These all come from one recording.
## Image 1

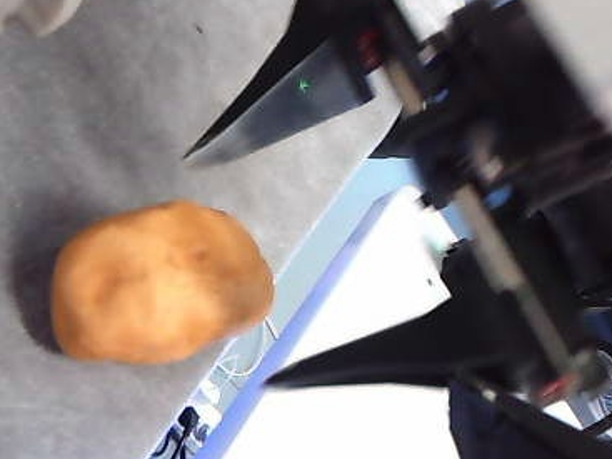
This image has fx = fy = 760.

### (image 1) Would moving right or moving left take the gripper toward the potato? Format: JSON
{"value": "left"}

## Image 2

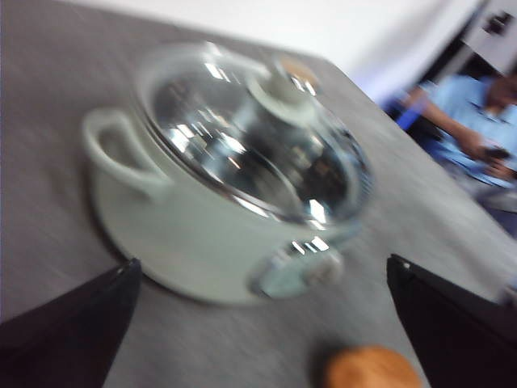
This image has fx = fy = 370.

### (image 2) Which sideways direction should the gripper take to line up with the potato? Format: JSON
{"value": "right"}

